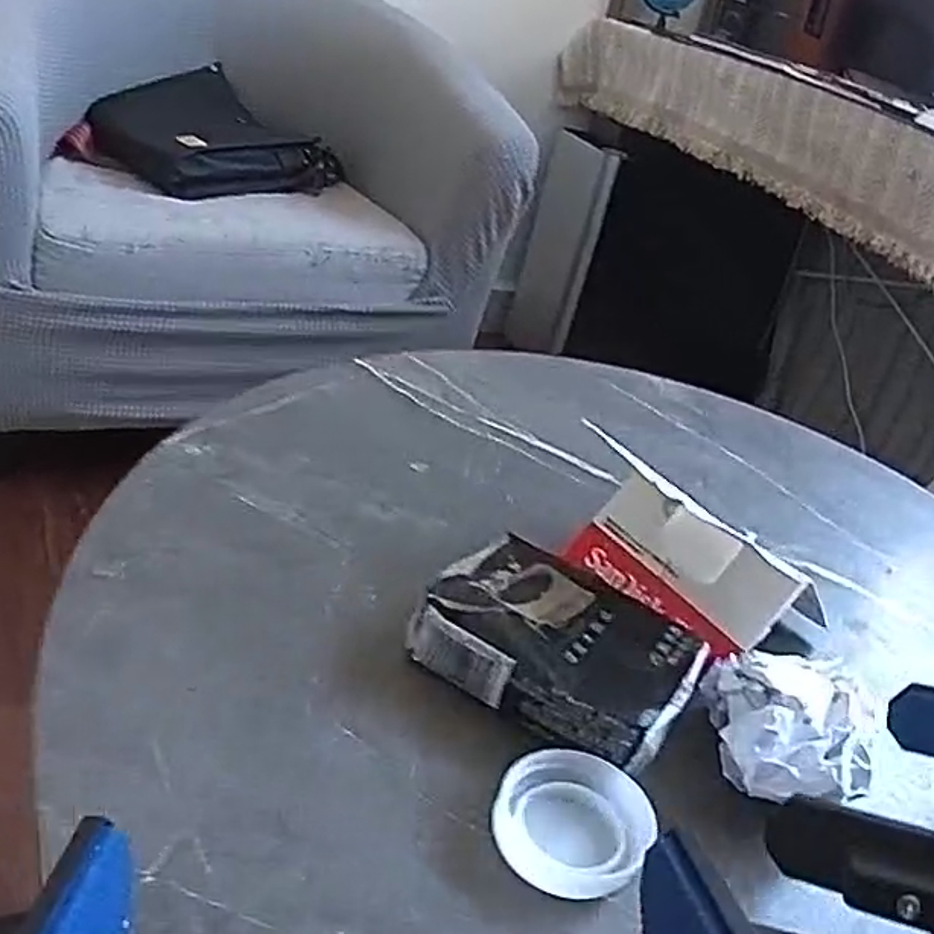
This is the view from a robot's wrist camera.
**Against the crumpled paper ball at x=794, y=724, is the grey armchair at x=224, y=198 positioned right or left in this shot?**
Left

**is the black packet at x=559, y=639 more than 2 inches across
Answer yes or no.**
Yes

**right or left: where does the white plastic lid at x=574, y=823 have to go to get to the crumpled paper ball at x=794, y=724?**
Right

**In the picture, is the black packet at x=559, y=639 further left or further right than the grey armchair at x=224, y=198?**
Right

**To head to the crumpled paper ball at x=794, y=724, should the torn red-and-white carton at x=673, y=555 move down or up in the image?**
Down

